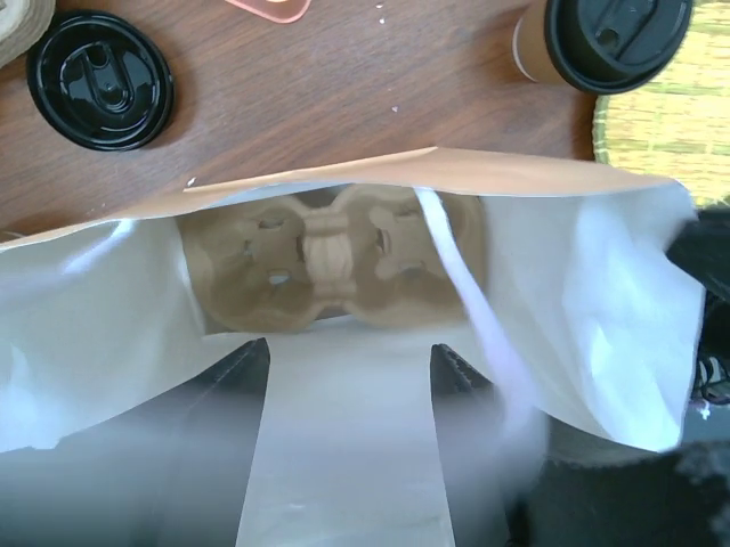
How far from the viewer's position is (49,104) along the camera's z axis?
11.76 inches

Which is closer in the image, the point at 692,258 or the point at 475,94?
the point at 692,258

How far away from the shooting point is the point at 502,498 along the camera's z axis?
0.229 feet

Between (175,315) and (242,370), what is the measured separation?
0.223 m

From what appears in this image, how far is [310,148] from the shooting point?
1.176 ft

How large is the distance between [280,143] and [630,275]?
0.289 metres

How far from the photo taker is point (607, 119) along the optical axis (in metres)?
0.354

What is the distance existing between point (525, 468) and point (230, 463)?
74mm

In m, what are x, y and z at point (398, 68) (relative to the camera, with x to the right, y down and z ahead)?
(0.021, -0.163, 0.346)

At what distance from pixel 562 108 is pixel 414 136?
127 mm

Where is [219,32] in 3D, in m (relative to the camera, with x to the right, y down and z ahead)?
(-0.113, -0.181, 0.326)

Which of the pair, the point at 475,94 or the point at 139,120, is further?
the point at 475,94

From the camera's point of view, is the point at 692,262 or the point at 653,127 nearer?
the point at 692,262

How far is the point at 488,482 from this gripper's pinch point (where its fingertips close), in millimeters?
77

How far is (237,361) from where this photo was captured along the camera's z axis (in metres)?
0.118

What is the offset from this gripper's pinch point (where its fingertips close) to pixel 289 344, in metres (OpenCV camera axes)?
(-0.055, 0.027, 0.189)

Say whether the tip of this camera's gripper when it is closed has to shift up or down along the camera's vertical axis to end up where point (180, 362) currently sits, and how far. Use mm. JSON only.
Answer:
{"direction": "down", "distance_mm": 35}

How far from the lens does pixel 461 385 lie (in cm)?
10.3

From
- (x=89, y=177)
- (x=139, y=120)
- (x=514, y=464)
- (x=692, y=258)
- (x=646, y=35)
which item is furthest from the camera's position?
(x=89, y=177)

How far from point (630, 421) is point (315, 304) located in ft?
0.824

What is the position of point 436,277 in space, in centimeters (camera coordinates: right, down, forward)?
(5.1, 0.0, 35.8)

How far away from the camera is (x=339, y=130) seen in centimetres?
35.6

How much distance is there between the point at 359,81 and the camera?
13.61 inches

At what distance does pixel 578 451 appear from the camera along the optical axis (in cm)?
6.3

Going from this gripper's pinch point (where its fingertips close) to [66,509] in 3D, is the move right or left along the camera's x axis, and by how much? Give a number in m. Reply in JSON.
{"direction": "left", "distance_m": 0.028}

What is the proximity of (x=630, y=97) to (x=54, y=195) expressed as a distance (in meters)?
0.469

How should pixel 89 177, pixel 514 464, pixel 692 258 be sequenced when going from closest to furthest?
pixel 514 464 < pixel 692 258 < pixel 89 177
